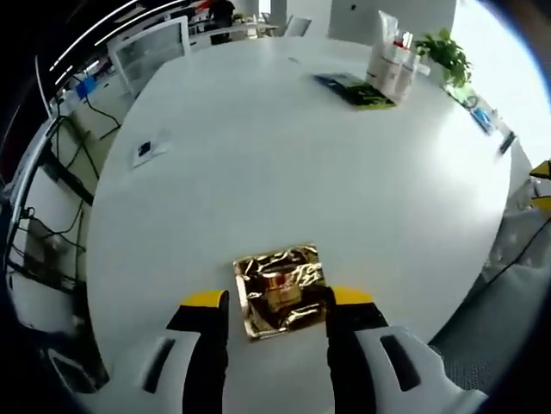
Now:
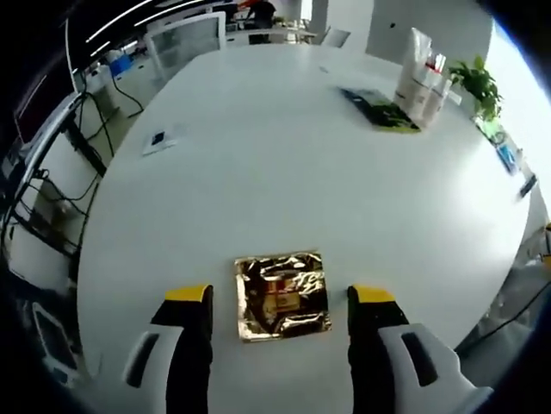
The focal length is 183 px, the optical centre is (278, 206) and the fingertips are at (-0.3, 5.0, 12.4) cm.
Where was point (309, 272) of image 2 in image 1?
[306, 264]
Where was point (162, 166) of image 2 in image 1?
[153, 176]
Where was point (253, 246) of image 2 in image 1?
[249, 244]
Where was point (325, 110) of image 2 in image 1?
[302, 99]
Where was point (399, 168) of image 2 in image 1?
[381, 142]
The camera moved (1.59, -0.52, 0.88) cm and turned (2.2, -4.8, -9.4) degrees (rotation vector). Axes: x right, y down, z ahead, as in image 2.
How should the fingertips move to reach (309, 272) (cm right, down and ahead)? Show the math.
Same point in image 1: (306, 264)
Lens distortion: small
Corrected for the turn = (306, 264) rotated by (-2.2, 4.8, 9.4) degrees = (312, 278)
Shift in y = 278 - 272 = 6 px, too small to triangulate
Depth ≈ 12.2 cm
Right of the camera ≈ 2.2 cm
Down from the camera ≈ 4.6 cm
From the fingertips = (right, down, depth) - fingertips = (2.2, 4.6, 12.2) - (-0.3, 5.0, 12.4) = (2.5, -0.4, -0.2) cm
Between the fingers? maybe
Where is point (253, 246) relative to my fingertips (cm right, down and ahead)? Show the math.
Same point in image 1: (249, 244)
Lens distortion: small
Corrected for the turn = (249, 244) rotated by (-2.2, 4.8, 9.4) degrees = (258, 247)
Shift in x = 258 - 253 = 5 px, too small to triangulate
Depth ≈ 13.6 cm
Right of the camera = (x - centre x) × depth / focal length = (253 - 278) × 13.6 / 183 = -1.9 cm
Down from the camera = (y - centre y) × depth / focal length = (246 - 206) × 13.6 / 183 = 3.0 cm
From the fingertips = (right, down, depth) - fingertips = (-1.9, 3.0, 13.6) - (-0.3, 5.0, 12.4) = (-1.6, -2.0, 1.2) cm
Between the fingers? no
